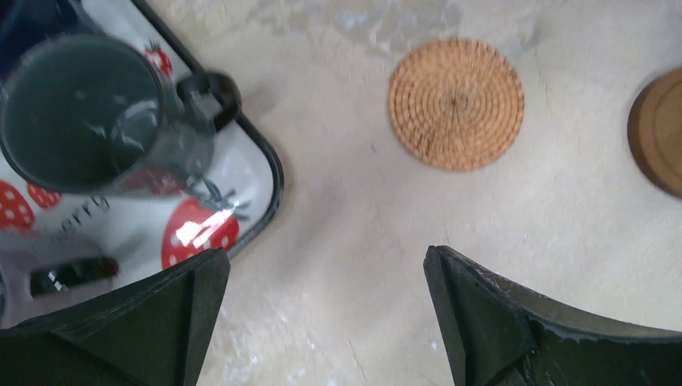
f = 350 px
Query: What's the tan coaster near (x=455, y=96)'s width (metres)? Use a full sentence.
Result: The span of the tan coaster near (x=455, y=96) from edge to edge is 0.106 m.
Query: How far away from the viewer does the tan coaster near (x=455, y=96) sit (metres)? Use a full sentence.
Result: The depth of the tan coaster near (x=455, y=96) is 0.272 m.
Query: Roughly how far is the wooden coaster near (x=655, y=122) from the tan coaster near (x=455, y=96) in the actual scene (metres)? Use a full sentence.
Result: The segment joining the wooden coaster near (x=655, y=122) and the tan coaster near (x=455, y=96) has a length of 0.155 m.
Query: Please report the distance between the lens and the wooden coaster near (x=655, y=122). (Unit: metres) Use a full sentence.
Result: From the lens, the wooden coaster near (x=655, y=122) is about 0.265 m away.
